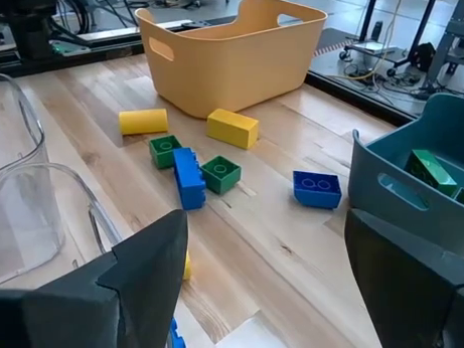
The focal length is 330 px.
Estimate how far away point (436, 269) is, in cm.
6.5
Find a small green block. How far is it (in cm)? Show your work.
Location: (222, 172)
Edges: (212, 160), (231, 189)
Span in pixels = sqrt((231 - 212)^2 + (189 - 160)^2) = 35 px
Physical span: about 3.8 cm
Depth = focal length * physical span / span in pixels = 330 * 3.8 / 35 = 35.8 cm
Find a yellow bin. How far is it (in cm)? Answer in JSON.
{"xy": [224, 66], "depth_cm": 41.1}
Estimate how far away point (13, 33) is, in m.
0.53
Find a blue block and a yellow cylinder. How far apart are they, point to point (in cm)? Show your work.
Blue block: pixel (316, 186), depth: about 33.4 cm
Yellow cylinder: pixel (137, 121), depth: about 41.1 cm
Offset in the image plane: about 22.1 cm
Depth offset = 41.1 - 33.4 = 7.7 cm
Straight-line distance = sqrt(offset in the image plane^2 + depth offset^2) = sqrt(22.1^2 + 7.7^2) = 23.4 cm
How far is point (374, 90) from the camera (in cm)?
265.9
